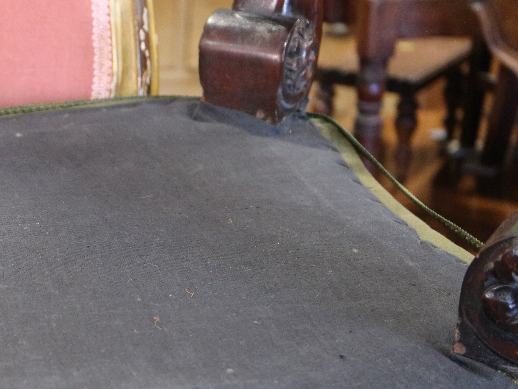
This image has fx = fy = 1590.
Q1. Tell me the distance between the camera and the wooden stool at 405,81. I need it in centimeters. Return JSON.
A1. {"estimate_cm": 202}

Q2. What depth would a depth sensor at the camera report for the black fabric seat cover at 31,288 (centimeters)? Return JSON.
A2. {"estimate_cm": 86}

